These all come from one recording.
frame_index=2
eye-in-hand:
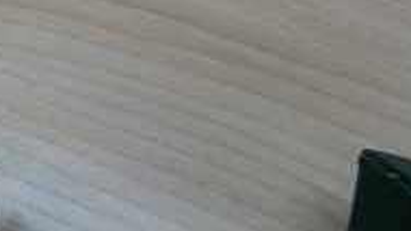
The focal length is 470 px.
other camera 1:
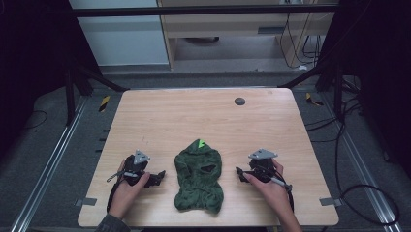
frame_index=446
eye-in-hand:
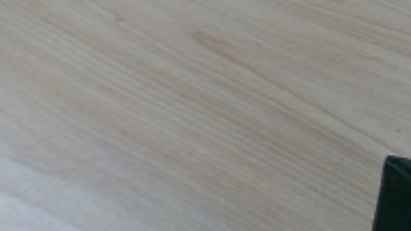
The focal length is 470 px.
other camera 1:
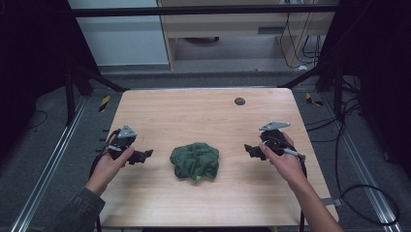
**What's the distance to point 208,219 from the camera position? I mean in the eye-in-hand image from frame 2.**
Close to 10.4 cm.

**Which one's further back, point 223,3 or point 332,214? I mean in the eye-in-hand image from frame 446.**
Farther: point 223,3

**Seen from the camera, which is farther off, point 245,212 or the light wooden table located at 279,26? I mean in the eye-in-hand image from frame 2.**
My answer is the light wooden table located at 279,26.

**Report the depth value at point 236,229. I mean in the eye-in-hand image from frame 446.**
17.2 cm from the camera.

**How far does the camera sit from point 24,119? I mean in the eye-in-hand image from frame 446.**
It's 18.6 cm away.

